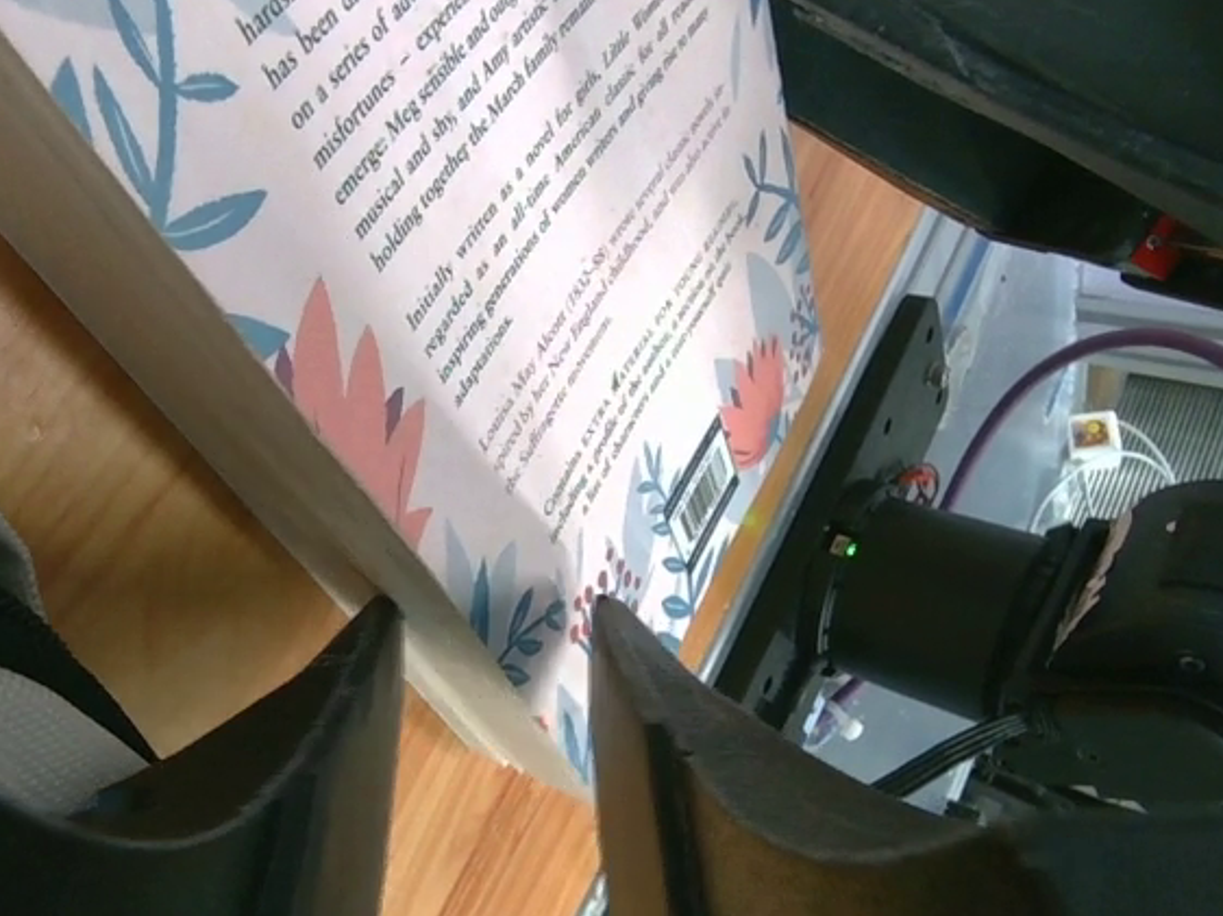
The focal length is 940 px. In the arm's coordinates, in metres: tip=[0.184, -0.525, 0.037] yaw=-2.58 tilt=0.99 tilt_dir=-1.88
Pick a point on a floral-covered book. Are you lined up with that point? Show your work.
Floral-covered book: pixel (451, 162)
Going straight down, the gripper lands at: (495, 608)
Offset right in the image ~ -0.015 m
Offset up in the image ~ 0.066 m
Image right, in the arm's axes = (cos(yaw), sin(yaw)) = (cos(-2.58), sin(-2.58)) = (-0.846, -0.533)
Image up, in the arm's axes = (-sin(yaw), cos(yaw)) = (0.533, -0.846)
Move = offset right * image right + offset up * image up = -0.015 * (-0.846, -0.533) + 0.066 * (0.533, -0.846) = (0.048, -0.048) m
Target = tip + move = (0.184, -0.525) + (0.048, -0.048) = (0.232, -0.573) m
Length of the move = sqrt(0.048**2 + (-0.048)**2) = 0.068 m
Lined up (within 0.02 m)? 0.068 >= 0.02, so no
